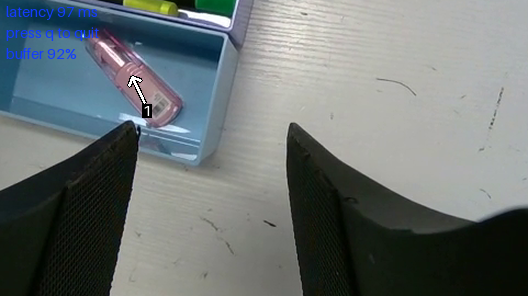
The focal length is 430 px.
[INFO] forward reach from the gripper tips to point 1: 11 centimeters.
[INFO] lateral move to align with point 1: 6 centimeters to the left.
